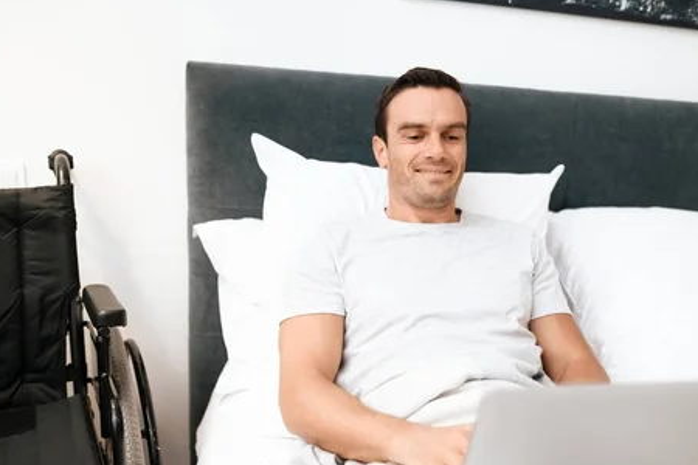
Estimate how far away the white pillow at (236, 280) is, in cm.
141.5
